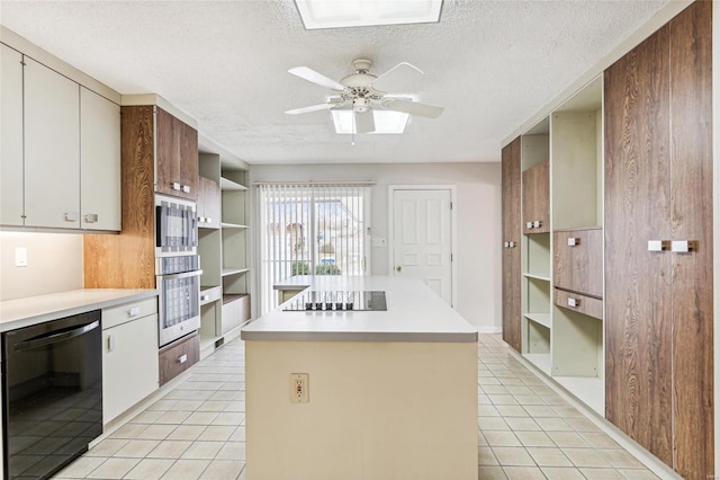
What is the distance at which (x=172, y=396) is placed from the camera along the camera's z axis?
318 centimetres

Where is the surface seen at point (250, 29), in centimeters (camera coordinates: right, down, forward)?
(-58, -110, 207)

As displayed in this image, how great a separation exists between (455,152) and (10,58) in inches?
164

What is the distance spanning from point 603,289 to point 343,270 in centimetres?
352

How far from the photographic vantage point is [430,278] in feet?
18.0

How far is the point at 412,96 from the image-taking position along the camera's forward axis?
300 centimetres

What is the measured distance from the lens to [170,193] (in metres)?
3.21

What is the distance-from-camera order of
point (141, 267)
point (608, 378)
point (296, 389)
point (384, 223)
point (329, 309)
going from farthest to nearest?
1. point (384, 223)
2. point (141, 267)
3. point (608, 378)
4. point (329, 309)
5. point (296, 389)

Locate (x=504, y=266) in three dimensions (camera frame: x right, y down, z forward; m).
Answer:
(1.63, 0.30, 4.43)

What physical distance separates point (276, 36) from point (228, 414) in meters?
2.50

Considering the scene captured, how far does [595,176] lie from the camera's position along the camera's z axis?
3.16m

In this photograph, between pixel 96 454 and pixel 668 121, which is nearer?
pixel 668 121

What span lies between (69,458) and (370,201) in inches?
164

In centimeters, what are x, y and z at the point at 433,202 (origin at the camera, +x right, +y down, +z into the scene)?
(103, -53, 551)

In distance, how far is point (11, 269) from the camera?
244cm

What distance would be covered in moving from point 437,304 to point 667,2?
183cm

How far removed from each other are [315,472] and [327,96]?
2483 mm

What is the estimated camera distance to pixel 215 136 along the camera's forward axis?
420cm

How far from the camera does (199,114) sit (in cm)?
345

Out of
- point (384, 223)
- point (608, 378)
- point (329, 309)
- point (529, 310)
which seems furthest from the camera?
point (384, 223)

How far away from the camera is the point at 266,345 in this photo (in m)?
1.66

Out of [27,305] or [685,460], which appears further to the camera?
[27,305]

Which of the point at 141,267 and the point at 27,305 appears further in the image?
the point at 141,267
